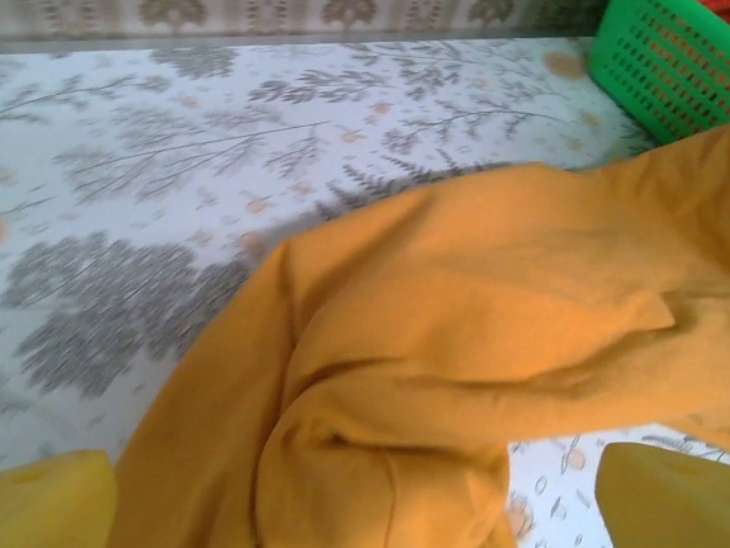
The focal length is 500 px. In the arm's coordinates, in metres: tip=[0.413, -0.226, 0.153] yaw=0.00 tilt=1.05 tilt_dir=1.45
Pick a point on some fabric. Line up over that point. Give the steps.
Fabric: at (320, 449)
Spot straight below the gripper: (298, 534)
Gap right in the image ≈ 0.007 m
Gap up in the image ≈ 0.029 m
Image right, in the arm's axes = (cos(yaw), sin(yaw)) = (cos(0.00), sin(0.00)) = (1.000, 0.000)
Image up, in the arm's axes = (-sin(yaw), cos(yaw)) = (0.000, 1.000)
Move = gap right × image right + gap up × image up = 0.007 × (1.000, 0.000) + 0.029 × (0.000, 1.000) = (0.007, 0.029) m
New position = tip + move = (0.413, -0.226) + (0.007, 0.029) = (0.420, -0.197) m
Distance to move = √(0.007² + 0.029²) = 0.030 m
Lined up before moving (within 0.02 m)? 0.030 ≥ 0.02, so no
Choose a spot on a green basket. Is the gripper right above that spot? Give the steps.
Green basket: at (665, 58)
Spot straight below the gripper: (298, 534)
Gap right in the image ≈ 0.247 m
Gap up in the image ≈ 0.305 m
Image right, in the arm's axes = (cos(yaw), sin(yaw)) = (cos(0.00), sin(0.00)) = (1.000, 0.000)
Image up, in the arm's axes = (-sin(yaw), cos(yaw)) = (0.000, 1.000)
Move = gap right × image right + gap up × image up = 0.247 × (1.000, 0.000) + 0.305 × (0.000, 1.000) = (0.247, 0.305) m
New position = tip + move = (0.413, -0.226) + (0.247, 0.305) = (0.660, 0.079) m
Distance to move = √(0.247² + 0.305²) = 0.392 m
Lined up (within 0.02 m)? 0.392 ≥ 0.02, so no
